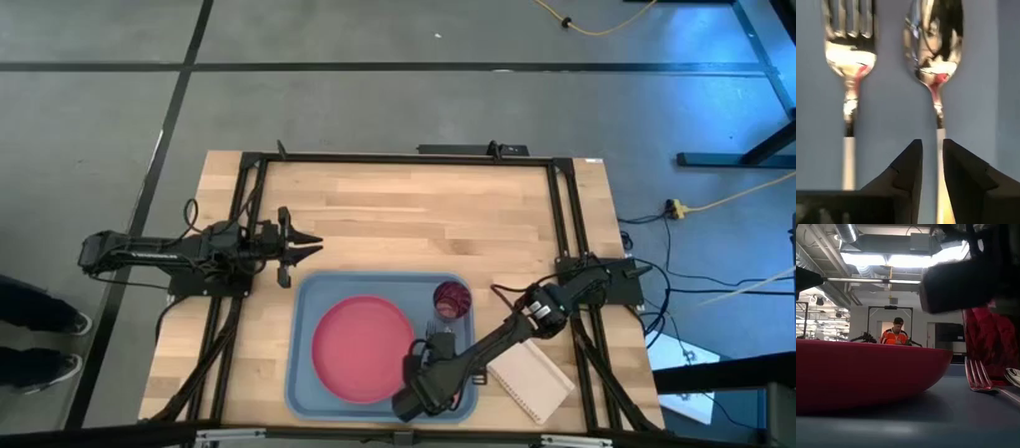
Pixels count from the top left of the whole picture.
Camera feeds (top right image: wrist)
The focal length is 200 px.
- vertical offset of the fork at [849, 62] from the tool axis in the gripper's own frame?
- up by 42 millimeters
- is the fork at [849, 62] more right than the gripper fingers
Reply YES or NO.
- NO
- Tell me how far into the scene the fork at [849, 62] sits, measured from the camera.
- 105 millimeters
